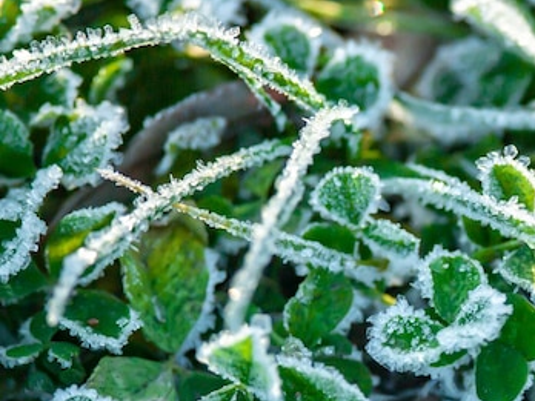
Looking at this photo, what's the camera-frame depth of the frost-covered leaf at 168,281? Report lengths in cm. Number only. 21.3
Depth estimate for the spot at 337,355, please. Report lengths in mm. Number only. 212
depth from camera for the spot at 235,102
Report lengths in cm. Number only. 23.8
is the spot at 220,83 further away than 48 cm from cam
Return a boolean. False
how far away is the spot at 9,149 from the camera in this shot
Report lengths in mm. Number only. 214
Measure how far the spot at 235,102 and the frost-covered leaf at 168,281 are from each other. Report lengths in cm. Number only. 3.6
